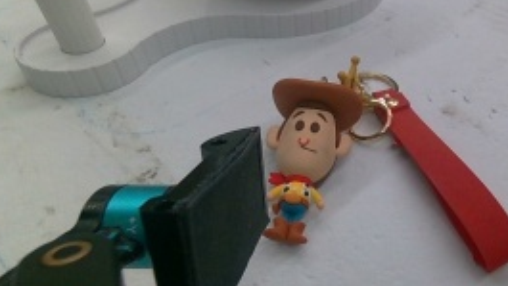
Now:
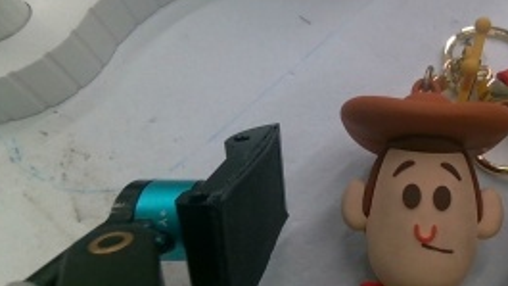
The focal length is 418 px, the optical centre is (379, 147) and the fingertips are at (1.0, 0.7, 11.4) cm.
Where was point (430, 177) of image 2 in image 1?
[310, 117]
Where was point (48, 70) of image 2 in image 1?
[111, 70]
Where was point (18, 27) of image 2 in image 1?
[97, 47]
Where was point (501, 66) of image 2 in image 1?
[374, 89]
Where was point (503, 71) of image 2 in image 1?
[375, 92]
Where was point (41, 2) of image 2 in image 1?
[111, 37]
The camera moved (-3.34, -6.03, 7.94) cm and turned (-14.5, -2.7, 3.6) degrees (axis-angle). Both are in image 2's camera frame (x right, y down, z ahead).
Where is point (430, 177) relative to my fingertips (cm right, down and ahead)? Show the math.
In image 1: (310, 117)
Lens distortion: small
Without the rotation = (310, 117) rotated by (14.5, 2.7, -3.6) degrees = (322, 11)
Disparity in y = 11 − 177 = -166 px
Pixels from centre = 11 − 147 = -136 px
Depth = (focal length × move down − pixels from centre × move ahead) ÷ disparity = (418 × (-6.03) − (-136) × 7.94) ÷ (-166) = (-2520.54 − (-1079.84)) ÷ (-166) = -1440.7 ÷ (-166) = 8.7 cm
Right of the camera = (x − centre x) × depth ÷ focal length = (430 − 379) × 8.7 ÷ 418 = 1.1 cm
Down from the camera = (y − centre y) × depth ÷ focal length = (177 − 147) × 8.7 ÷ 418 = 0.6 cm
Offset = (right, down, depth) − fingertips = (1.1, 0.6, 8.7) − (1.0, 0.7, 11.4) = (0.1, -0.1, -2.7) cm
Between the fingers? maybe
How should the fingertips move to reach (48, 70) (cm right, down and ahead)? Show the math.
In image 1: (111, 70)
Lens distortion: small
Without the rotation = (111, 70) rotated by (14.5, 2.7, -3.6) degrees = (111, -25)
Disparity in y = -25 − 70 = -95 px
Pixels from centre = -25 − 147 = -172 px
Depth = (focal length × move down − pixels from centre × move ahead) ÷ disparity = (418 × (-6.03) − (-172) × 7.94) ÷ (-95) = (-2520.54 − (-1365.68)) ÷ (-95) = -1154.86 ÷ (-95) = 12.2 cm
Right of the camera = (x − centre x) × depth ÷ focal length = (48 − 379) × 12.2 ÷ 418 = -9.7 cm
Down from the camera = (y − centre y) × depth ÷ focal length = (70 − 147) × 12.2 ÷ 418 = -2.2 cm
Offset = (right, down, depth) − fingertips = (-9.7, -2.2, 12.2) − (1.0, 0.7, 11.4) = (-10.7, -2.9, 0.8) cm
Between the fingers? no
